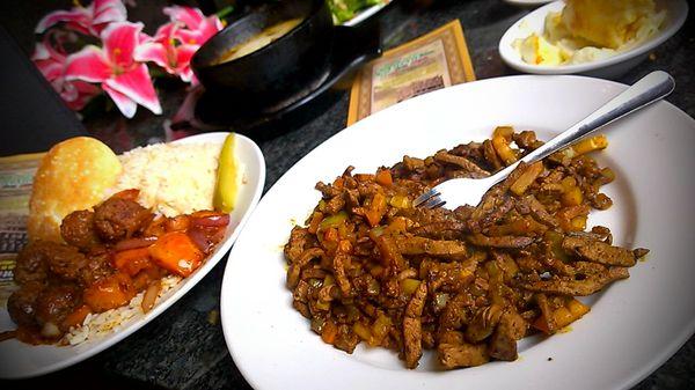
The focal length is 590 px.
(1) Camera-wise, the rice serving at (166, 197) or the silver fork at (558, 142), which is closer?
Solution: silver fork
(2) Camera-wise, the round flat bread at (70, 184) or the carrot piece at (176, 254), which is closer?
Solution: carrot piece
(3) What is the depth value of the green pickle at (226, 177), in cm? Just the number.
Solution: 42.4
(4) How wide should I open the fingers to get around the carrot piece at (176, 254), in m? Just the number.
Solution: 0.033
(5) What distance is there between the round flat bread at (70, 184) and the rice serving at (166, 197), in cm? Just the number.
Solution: 7.1
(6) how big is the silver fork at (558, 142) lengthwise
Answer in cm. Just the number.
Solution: 15.3
